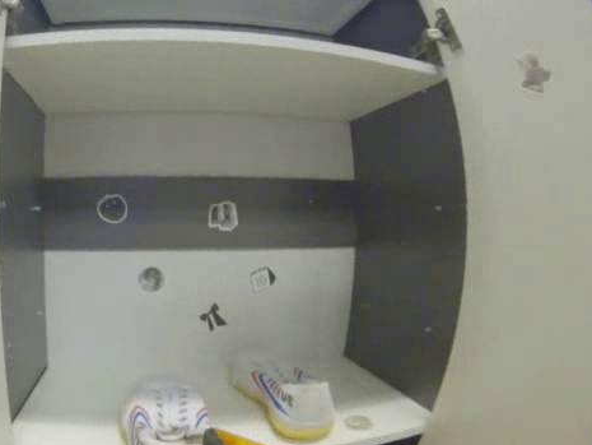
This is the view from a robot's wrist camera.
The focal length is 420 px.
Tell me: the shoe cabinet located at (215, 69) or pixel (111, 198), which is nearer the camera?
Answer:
The shoe cabinet located at (215, 69).
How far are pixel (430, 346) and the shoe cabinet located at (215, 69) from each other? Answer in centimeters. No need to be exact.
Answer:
Roughly 47 cm.
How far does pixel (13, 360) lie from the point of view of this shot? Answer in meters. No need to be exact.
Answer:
Roughly 0.34 m.
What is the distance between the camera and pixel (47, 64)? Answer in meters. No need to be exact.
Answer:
Roughly 0.34 m.
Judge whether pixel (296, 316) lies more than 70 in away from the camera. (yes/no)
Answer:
No.
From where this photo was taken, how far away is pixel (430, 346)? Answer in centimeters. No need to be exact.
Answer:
Roughly 52 cm.
